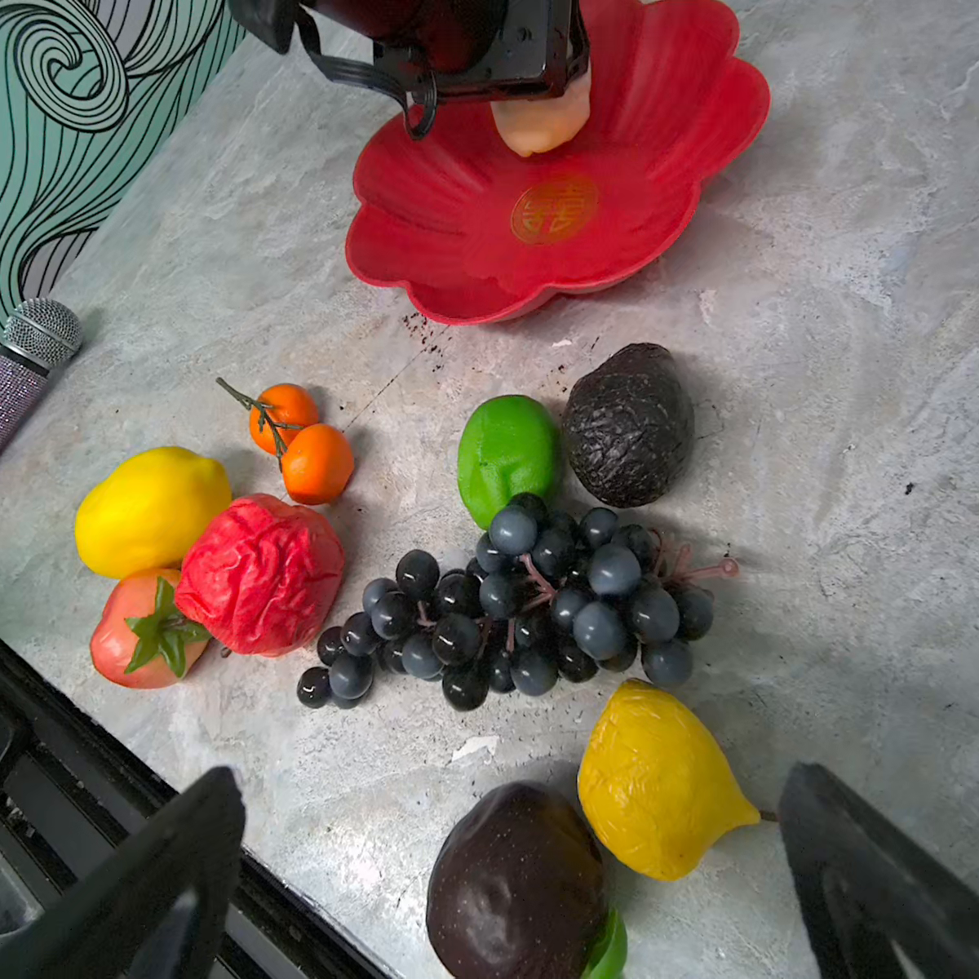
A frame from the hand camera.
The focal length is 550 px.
The answer for where the grapes is vertically in the image relative to the lemon is up.
Horizontal side of the lemon where the fingertips appear: left
Gripper direction (vertical, image) to get closer to the dark purple fruit at column 515, row 882: down.
